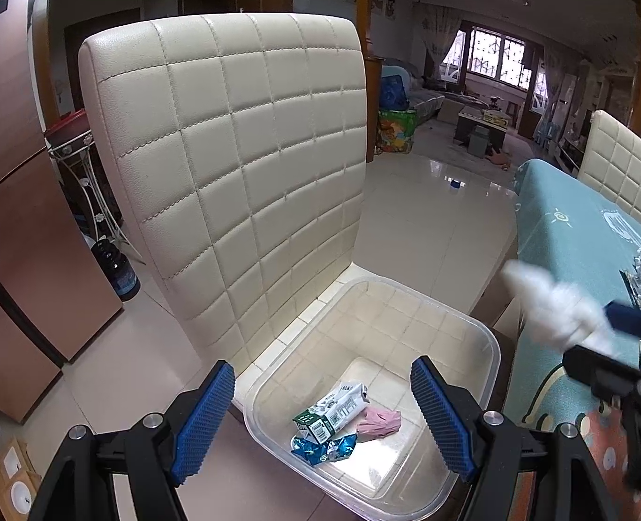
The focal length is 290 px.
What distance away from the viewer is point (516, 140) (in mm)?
3631

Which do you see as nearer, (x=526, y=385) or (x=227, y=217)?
(x=526, y=385)

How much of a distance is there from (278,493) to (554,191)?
90.6cm

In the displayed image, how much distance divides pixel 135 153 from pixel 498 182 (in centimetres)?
271.4

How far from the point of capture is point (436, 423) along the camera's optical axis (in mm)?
79

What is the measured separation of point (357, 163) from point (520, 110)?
5.700m

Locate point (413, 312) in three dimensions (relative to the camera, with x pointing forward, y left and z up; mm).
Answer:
(378, -128, -70)

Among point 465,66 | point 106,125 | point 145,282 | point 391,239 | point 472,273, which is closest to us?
point 106,125

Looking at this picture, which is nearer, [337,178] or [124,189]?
[124,189]

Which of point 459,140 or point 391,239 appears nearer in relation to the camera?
point 391,239

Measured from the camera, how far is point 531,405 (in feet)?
0.472

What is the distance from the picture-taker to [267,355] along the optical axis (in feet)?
1.550

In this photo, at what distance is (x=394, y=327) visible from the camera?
0.417 m

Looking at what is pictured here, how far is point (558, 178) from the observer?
39.4 centimetres

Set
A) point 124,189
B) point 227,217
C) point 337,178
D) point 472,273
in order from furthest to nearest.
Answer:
point 472,273, point 337,178, point 227,217, point 124,189

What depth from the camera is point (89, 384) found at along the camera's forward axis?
781 millimetres

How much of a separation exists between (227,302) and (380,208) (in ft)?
4.844

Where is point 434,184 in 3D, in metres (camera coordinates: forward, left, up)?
(1.992, -0.845, 0.585)

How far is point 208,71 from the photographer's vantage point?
214 mm

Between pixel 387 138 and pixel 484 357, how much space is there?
7.792 ft

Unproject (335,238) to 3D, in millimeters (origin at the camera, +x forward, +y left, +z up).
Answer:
(520, -28, 40)

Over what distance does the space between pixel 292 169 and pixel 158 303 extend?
1037 millimetres

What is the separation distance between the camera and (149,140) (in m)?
0.189
